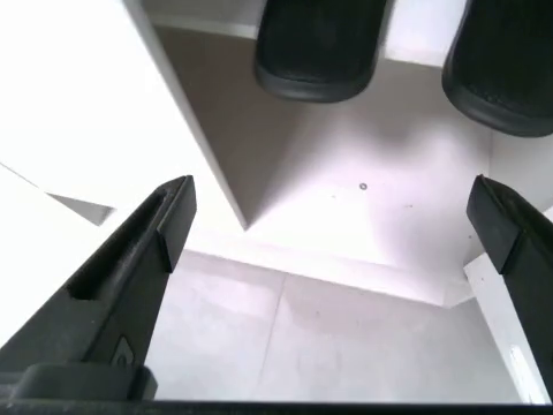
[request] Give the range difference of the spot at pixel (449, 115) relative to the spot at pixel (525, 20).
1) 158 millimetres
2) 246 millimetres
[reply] 2)
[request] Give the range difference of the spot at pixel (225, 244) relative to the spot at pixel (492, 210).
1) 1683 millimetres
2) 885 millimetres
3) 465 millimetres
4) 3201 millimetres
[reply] 3)
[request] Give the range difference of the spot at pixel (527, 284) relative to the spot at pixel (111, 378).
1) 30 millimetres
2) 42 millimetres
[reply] 1)
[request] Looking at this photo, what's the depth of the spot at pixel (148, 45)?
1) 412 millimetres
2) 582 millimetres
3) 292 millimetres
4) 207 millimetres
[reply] 4)
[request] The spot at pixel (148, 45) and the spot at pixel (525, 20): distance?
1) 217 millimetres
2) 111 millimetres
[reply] 1)
